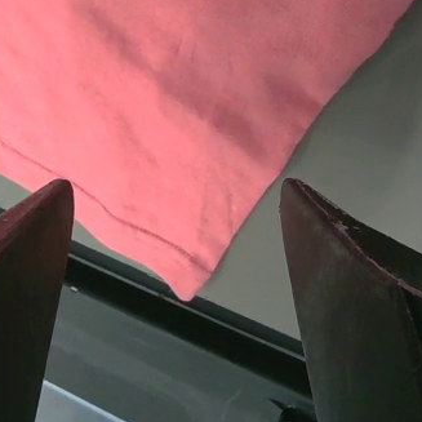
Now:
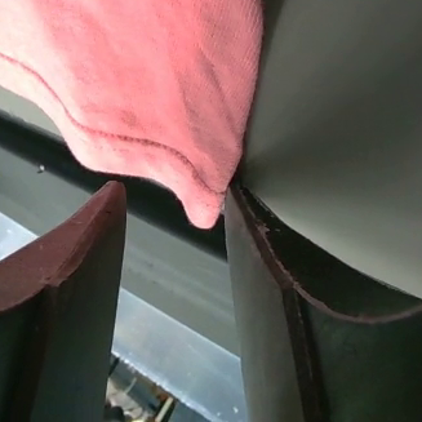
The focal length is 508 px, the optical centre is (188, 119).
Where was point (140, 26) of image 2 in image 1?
[190, 172]
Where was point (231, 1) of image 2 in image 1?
[257, 173]
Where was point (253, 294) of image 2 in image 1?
on the gripper
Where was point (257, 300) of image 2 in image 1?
on the gripper
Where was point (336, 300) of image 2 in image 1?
on the gripper
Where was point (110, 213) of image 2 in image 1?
on the gripper
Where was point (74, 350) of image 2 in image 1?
on the gripper
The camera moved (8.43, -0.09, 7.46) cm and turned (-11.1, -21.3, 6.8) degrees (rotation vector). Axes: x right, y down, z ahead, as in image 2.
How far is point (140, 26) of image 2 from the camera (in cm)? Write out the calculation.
Same point in image 1: (190, 172)
Lens distortion: small
Without the rotation = (190, 172) rotated by (11.1, 21.3, -6.8) degrees = (389, 60)
Disparity in x = 389 - 140 = 249 px
Pixels from centre = 389 - 188 = 201 px
Depth = (focal length * move right - pixels from centre * move ahead) / disparity = (508 * 8.43 - 201 * 7.46) / 249 = (4282.44 - 1499.46) / 249 = 2782.98 / 249 = 11.2 cm
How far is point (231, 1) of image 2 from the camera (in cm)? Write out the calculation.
Same point in image 1: (257, 173)
Lens distortion: small
Without the rotation = (257, 173) rotated by (11.1, 21.3, -6.8) degrees = (471, 52)
Disparity in x = 471 - 231 = 240 px
Pixels from centre = 471 - 188 = 283 px
Depth = (focal length * move right - pixels from centre * move ahead) / disparity = (508 * 8.43 - 283 * 7.46) / 240 = (4282.44 - 2111.18) / 240 = 2171.26 / 240 = 9.0 cm
